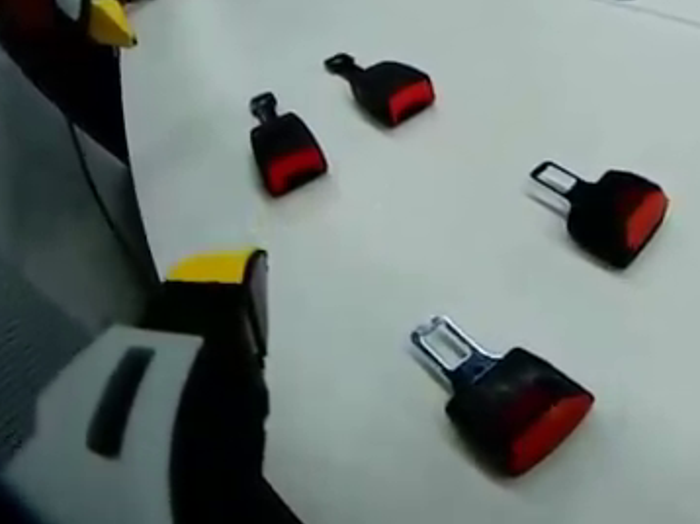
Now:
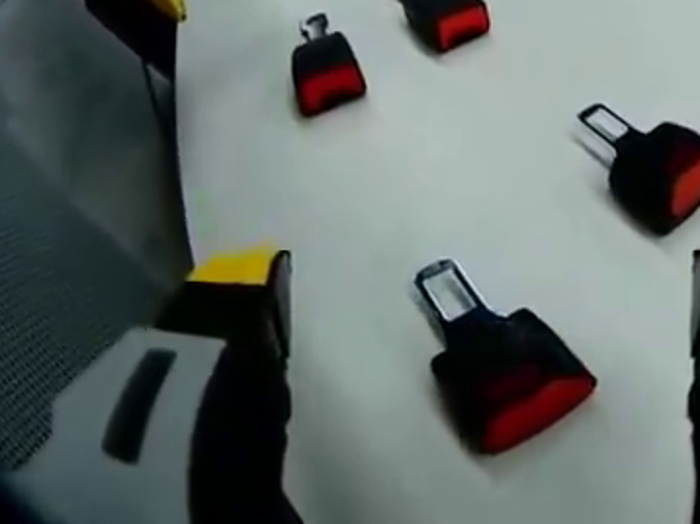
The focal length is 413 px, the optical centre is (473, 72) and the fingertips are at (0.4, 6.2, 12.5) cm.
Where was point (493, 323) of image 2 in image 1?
[491, 365]
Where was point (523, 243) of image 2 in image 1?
[499, 292]
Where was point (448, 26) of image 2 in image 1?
[397, 102]
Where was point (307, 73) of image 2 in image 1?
[270, 155]
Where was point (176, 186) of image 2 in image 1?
[145, 267]
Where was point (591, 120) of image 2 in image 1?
[542, 176]
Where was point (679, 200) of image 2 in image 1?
[632, 236]
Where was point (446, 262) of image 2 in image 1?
[437, 319]
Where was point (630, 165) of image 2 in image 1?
[584, 212]
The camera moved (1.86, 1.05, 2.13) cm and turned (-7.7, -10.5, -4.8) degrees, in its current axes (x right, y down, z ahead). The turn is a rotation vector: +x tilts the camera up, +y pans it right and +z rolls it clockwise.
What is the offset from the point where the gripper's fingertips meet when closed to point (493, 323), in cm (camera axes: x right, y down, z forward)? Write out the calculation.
In image 1: (491, 365)
Lens distortion: too large to triangulate
Estimated depth ≈ 13.9 cm
Right of the camera ≈ 0.8 cm
Down from the camera ≈ 9.7 cm
From the fingertips = (right, down, depth) - fingertips = (0.8, 9.7, 13.9) - (0.4, 6.2, 12.5) = (0.4, 3.5, 1.4) cm
Would the fingertips close on that exact spot? no
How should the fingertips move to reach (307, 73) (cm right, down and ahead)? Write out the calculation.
In image 1: (270, 155)
Lens distortion: too large to triangulate
Estimated depth ≈ 26.9 cm
Right of the camera ≈ -11.4 cm
Down from the camera ≈ 0.1 cm
From the fingertips = (right, down, depth) - fingertips = (-11.4, 0.1, 26.9) - (0.4, 6.2, 12.5) = (-11.8, -6.1, 14.4) cm
Would the fingertips close on that exact spot? no
